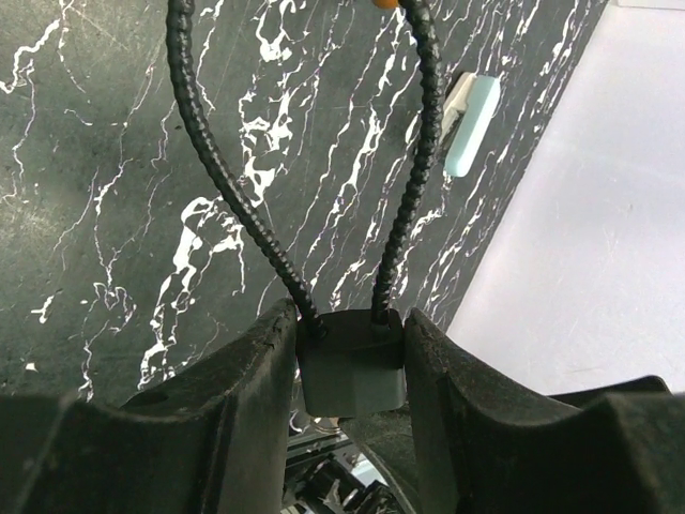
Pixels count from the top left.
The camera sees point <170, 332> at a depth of 31.7 cm.
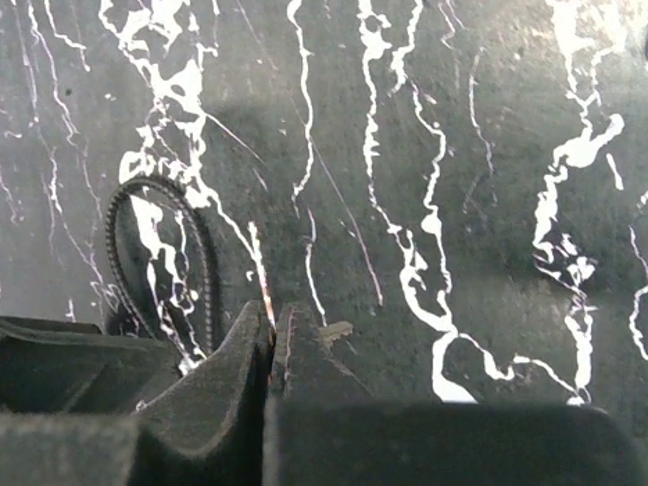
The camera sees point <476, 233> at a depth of 21.8 cm.
